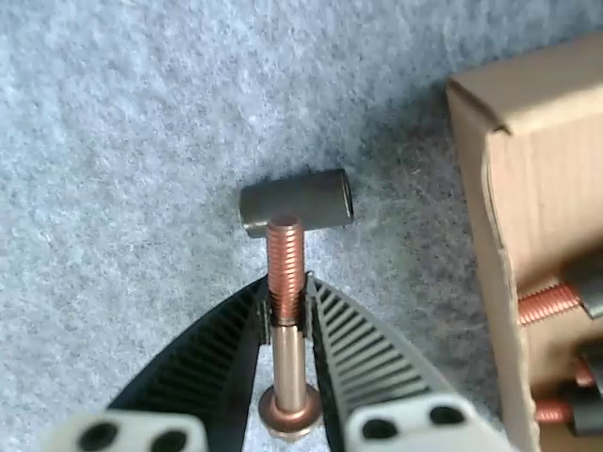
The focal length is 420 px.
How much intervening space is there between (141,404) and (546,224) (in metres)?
0.127

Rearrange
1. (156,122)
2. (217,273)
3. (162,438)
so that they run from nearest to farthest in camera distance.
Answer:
(162,438)
(156,122)
(217,273)

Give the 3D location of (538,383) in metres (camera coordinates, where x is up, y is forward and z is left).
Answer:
(-0.061, 0.165, -0.091)

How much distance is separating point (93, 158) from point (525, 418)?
0.518ft

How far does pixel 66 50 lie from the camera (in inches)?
5.34

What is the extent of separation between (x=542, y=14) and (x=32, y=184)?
17.5cm

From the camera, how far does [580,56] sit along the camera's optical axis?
9.3 cm

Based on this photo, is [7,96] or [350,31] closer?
[350,31]

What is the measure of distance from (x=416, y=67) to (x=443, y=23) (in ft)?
0.043

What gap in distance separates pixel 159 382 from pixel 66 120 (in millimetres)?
104

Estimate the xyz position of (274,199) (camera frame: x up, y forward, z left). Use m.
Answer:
(0.009, 0.133, 0.009)

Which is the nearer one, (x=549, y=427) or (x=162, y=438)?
(x=162, y=438)

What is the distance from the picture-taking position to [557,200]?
133 millimetres

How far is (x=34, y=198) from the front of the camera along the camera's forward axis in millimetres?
161

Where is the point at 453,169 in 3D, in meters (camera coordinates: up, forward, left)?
(0.018, 0.135, -0.048)

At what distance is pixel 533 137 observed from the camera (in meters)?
0.126

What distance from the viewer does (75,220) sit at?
16.2 cm

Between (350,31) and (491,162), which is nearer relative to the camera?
(491,162)

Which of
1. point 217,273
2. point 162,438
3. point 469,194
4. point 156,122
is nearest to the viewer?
point 162,438

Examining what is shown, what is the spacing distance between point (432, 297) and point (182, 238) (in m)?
0.095

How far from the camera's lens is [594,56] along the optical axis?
9.0 centimetres

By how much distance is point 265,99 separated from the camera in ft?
0.439

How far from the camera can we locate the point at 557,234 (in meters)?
0.138
